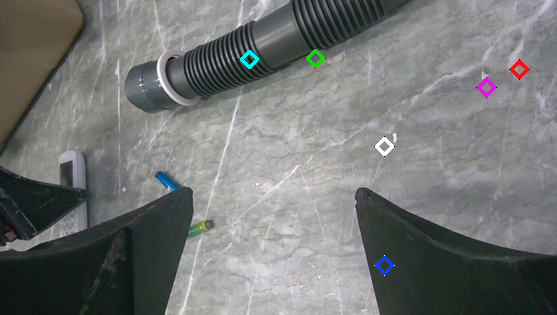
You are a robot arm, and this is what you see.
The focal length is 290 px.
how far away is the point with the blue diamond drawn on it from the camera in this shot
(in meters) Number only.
0.105
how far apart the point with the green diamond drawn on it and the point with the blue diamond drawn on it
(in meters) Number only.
0.195
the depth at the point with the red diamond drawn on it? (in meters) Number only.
0.187
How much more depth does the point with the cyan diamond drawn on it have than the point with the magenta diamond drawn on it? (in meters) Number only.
0.044
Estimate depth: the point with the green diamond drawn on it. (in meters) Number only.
0.253
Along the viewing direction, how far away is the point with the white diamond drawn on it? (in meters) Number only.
0.223
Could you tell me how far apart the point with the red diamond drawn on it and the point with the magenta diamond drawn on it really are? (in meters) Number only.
0.020
